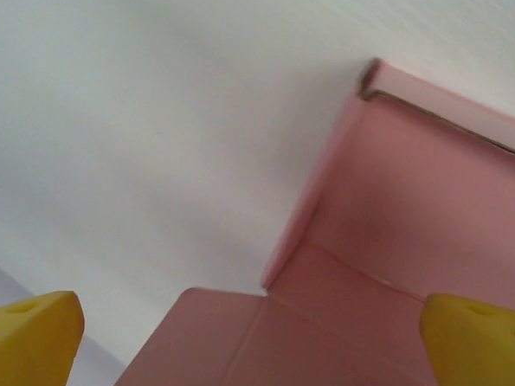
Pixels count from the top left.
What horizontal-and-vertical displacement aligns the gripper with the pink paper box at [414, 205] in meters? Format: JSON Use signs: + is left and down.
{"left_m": -0.064, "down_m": -0.003}
